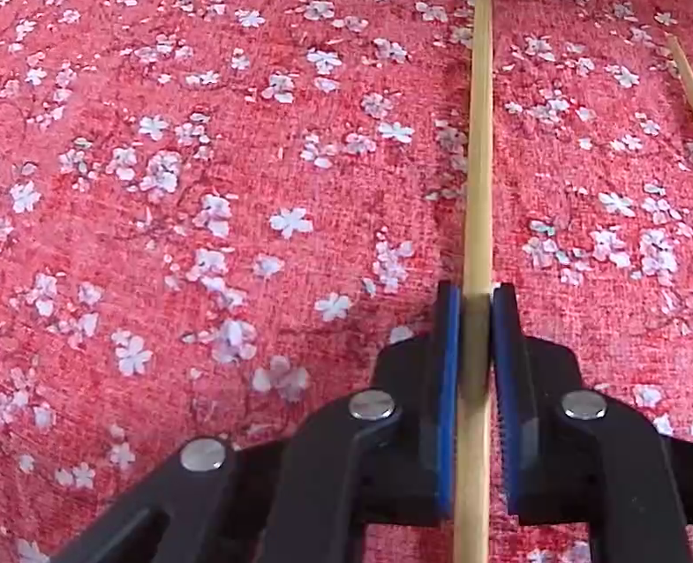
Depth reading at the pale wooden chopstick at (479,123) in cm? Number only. 15.5
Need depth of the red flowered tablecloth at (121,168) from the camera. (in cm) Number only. 15.6
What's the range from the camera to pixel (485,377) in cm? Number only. 12.0
